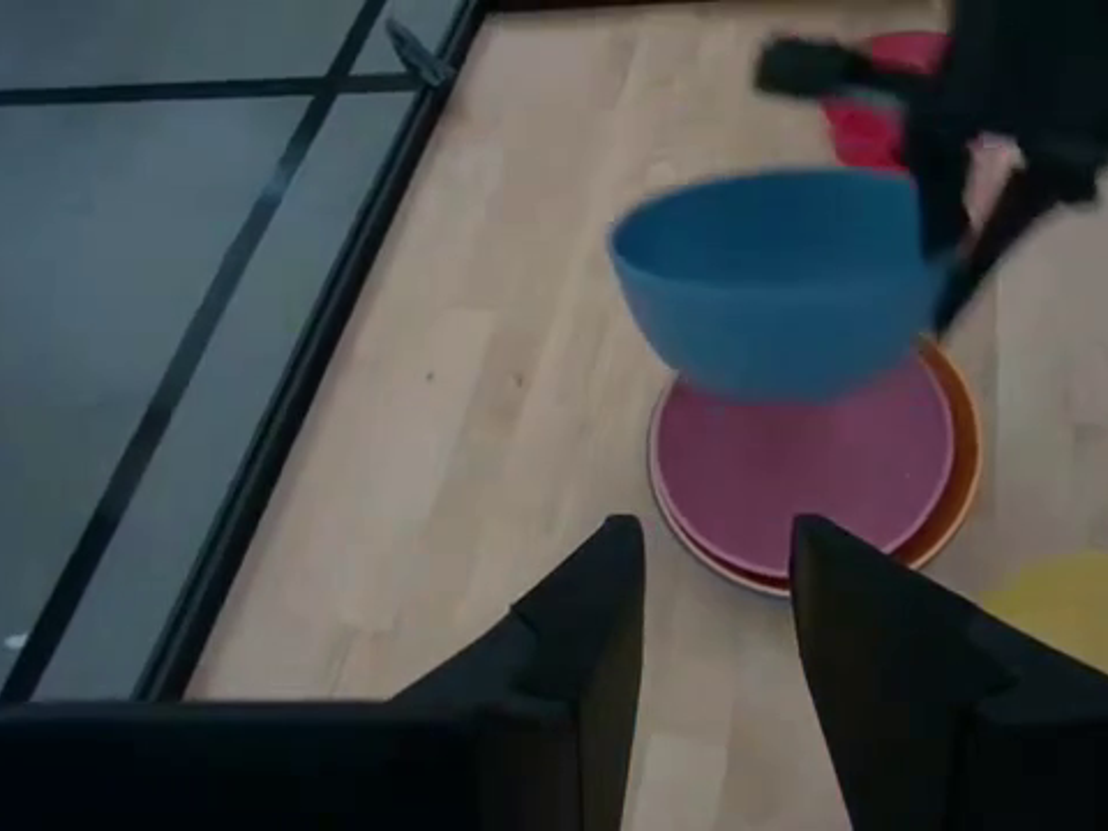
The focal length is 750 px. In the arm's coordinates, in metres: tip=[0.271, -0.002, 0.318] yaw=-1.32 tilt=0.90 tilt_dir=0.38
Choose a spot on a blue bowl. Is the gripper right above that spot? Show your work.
Blue bowl: pixel (735, 324)
Spot straight below the gripper: (781, 778)
Error right in the picture ~ 0.000 m
Error up in the picture ~ 0.134 m
Picture right, in the arm's axes = (cos(yaw), sin(yaw)) = (cos(-1.32), sin(-1.32)) = (0.248, -0.969)
Picture up, in the arm's axes = (-sin(yaw), cos(yaw)) = (0.969, 0.248)
Move = error right * picture right + error up * picture up = 0.000 * (0.248, -0.969) + 0.134 * (0.969, 0.248) = (0.130, 0.033) m
New position = tip + move = (0.271, -0.002) + (0.130, 0.033) = (0.401, 0.031) m
Length of the move = sqrt(0.130**2 + 0.033**2) = 0.134 m
Lined up (within 0.02 m)? 0.134 >= 0.02, so no
